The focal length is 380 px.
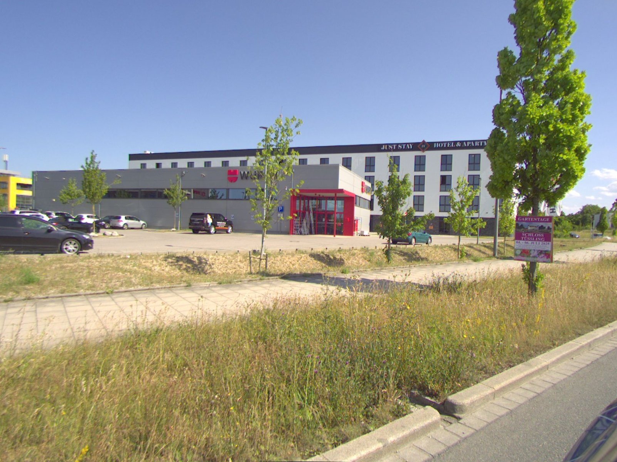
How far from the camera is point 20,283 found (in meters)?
7.44

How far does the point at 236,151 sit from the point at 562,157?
70.9 m

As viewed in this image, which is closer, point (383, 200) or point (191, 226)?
point (383, 200)

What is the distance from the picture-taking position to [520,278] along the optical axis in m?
9.20

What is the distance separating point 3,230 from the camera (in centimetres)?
1321

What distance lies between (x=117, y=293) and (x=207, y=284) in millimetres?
1742

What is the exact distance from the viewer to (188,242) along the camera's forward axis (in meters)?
23.2

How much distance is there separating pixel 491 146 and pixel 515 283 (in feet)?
10.5

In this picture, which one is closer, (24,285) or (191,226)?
(24,285)

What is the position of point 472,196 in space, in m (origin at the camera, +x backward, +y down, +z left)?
(-22.34, -1.92, -9.55)

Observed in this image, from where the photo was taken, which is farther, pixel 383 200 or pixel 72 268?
pixel 383 200

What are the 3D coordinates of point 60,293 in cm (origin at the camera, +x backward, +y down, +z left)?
(-646, 103, 422)

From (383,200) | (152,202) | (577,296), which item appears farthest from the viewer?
(152,202)

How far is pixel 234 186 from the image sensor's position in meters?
40.1

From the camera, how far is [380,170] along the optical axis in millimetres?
64472

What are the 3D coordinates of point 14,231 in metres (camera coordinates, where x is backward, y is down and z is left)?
(-13.42, 0.01, 10.41)

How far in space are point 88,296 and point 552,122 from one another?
941 centimetres

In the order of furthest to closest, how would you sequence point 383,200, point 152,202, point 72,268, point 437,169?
point 437,169
point 152,202
point 383,200
point 72,268

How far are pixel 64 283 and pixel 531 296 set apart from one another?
855cm

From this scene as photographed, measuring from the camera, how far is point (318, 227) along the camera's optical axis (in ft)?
136

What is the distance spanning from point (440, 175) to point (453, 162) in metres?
2.73

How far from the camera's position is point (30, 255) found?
13300mm

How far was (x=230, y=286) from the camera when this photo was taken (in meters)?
7.81
